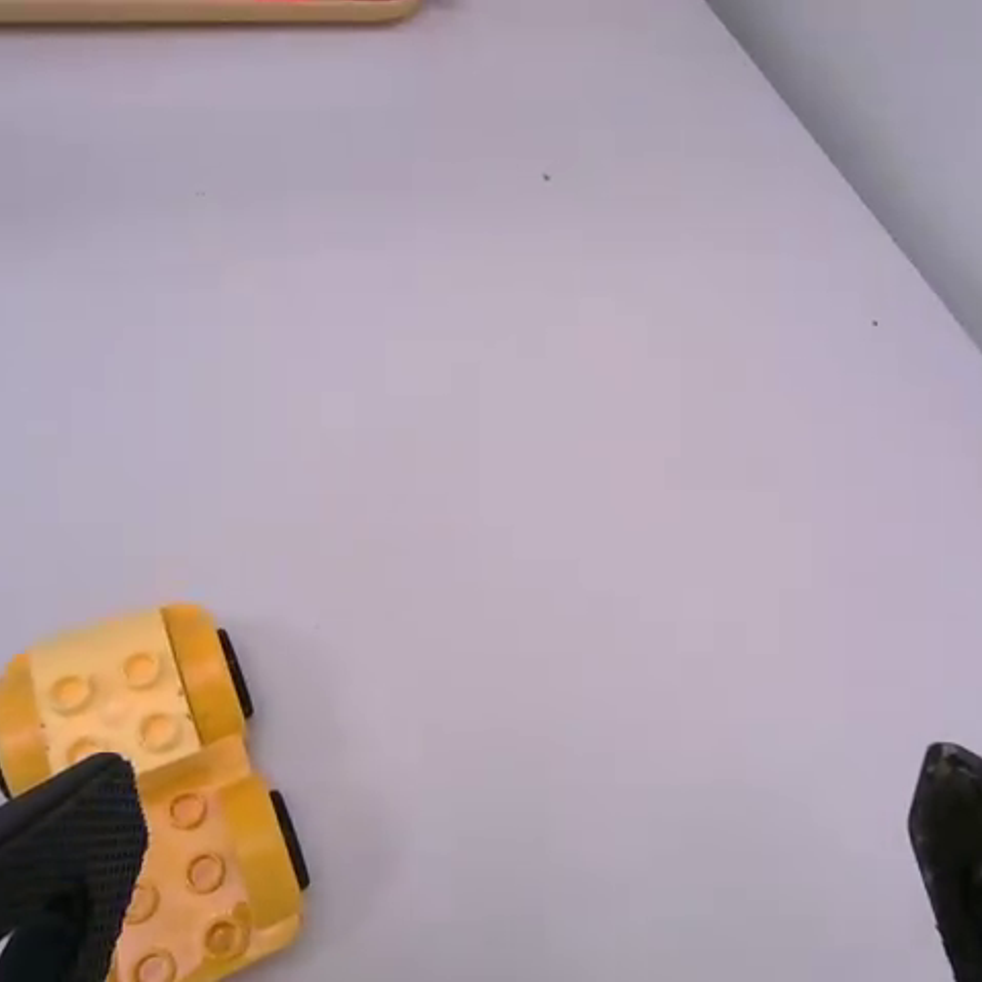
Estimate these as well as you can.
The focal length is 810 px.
Operator: Does the end effector need a leftward or rightward shift to align with the toy vehicle at (150, 689)?
Robot: Left.
Operator: How far forward along the approach axis does the toy vehicle at (150, 689) sit relative to the gripper's fingertips?
Robot: Approximately 8.4cm.
